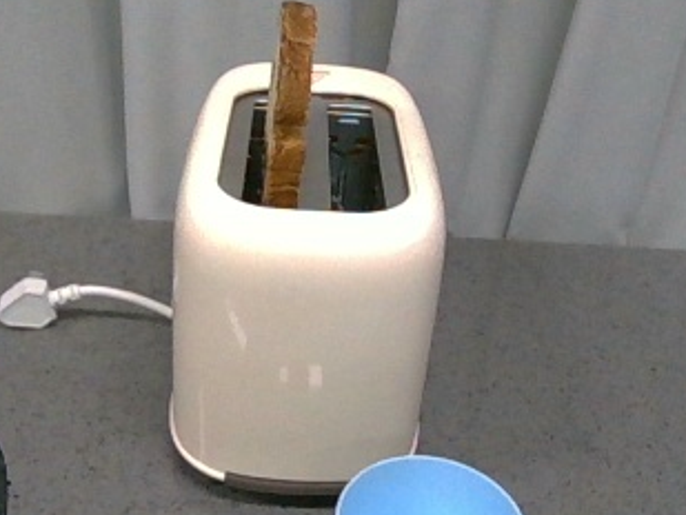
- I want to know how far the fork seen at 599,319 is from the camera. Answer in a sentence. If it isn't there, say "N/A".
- N/A
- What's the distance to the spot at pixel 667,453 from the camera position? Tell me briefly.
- Close to 20.7 in.
